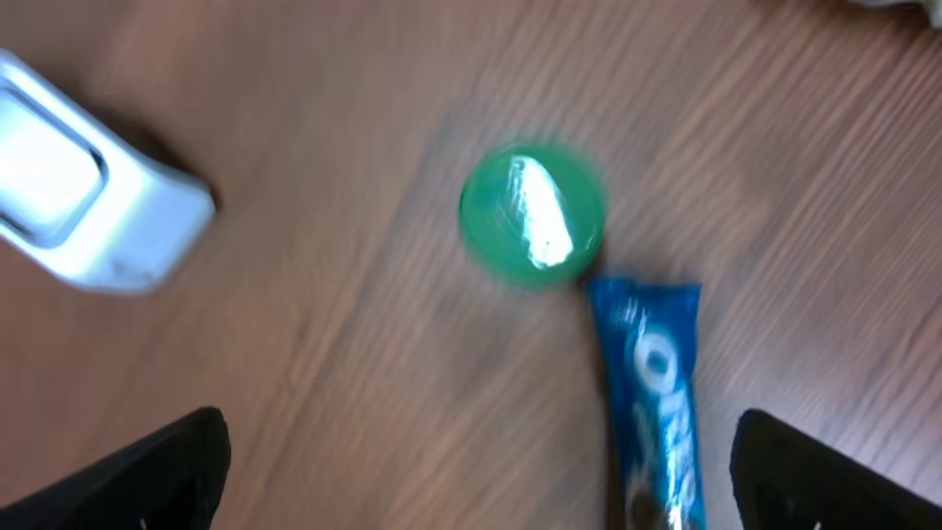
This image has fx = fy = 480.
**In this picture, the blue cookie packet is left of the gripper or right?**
Right

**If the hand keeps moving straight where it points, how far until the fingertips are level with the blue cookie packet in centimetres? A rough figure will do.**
About 14 centimetres

